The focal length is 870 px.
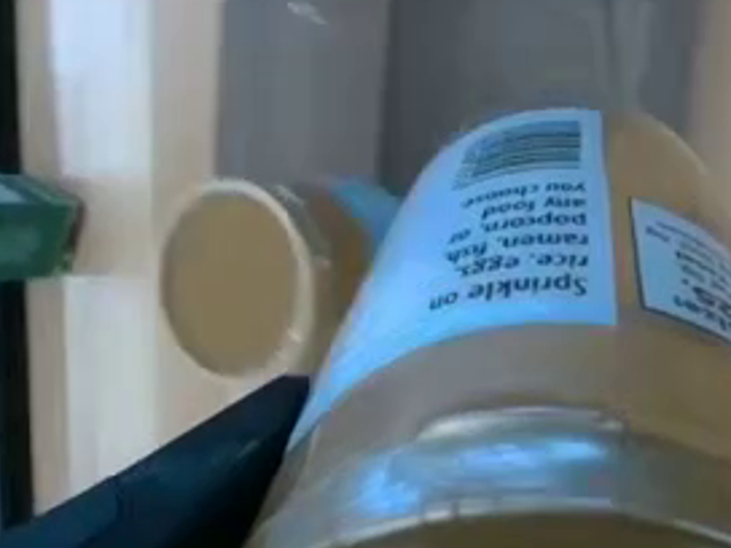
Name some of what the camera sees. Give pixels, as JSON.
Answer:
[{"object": "clear spice jar", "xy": [538, 490]}]

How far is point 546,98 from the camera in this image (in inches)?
12.02

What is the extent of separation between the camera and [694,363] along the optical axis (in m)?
0.073

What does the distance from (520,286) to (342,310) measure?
0.146 metres

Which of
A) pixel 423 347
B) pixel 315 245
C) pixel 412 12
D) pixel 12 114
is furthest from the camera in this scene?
pixel 12 114

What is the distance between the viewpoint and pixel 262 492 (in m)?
0.089

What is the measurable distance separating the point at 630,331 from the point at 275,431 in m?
0.040

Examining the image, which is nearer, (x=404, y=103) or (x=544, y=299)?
(x=544, y=299)

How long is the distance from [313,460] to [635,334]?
0.099 ft

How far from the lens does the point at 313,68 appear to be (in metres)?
0.364

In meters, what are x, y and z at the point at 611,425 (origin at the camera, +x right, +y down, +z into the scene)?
(0.019, 0.012, 0.064)

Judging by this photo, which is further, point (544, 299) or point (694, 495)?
point (544, 299)

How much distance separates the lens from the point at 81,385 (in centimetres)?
46.1

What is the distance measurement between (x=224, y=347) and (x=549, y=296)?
0.176 meters

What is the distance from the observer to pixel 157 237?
424mm

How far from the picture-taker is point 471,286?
0.086 meters

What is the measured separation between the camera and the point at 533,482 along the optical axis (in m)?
0.060

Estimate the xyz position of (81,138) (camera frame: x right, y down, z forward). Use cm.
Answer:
(-13.9, -6.7, 45.1)
